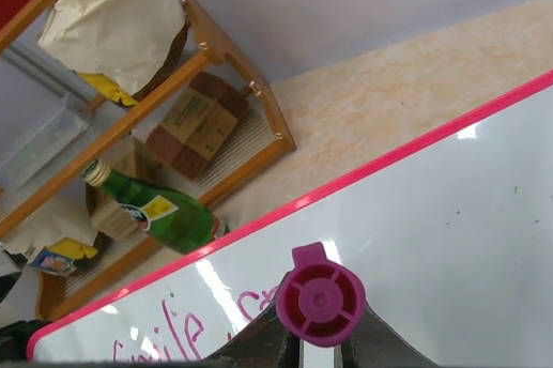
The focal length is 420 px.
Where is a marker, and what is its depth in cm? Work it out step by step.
Position in the image: (320, 303)
Edge pixels: (305, 340), (335, 262)
Span in the image = √((335 - 305)² + (340 - 262)²) = 84 px
True span ≈ 1.7 cm
Depth = focal length × true span / span in the image = 420 × 1.7 / 84 = 8.5 cm
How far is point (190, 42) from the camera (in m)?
0.52
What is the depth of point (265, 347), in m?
0.09
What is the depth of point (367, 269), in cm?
21.1
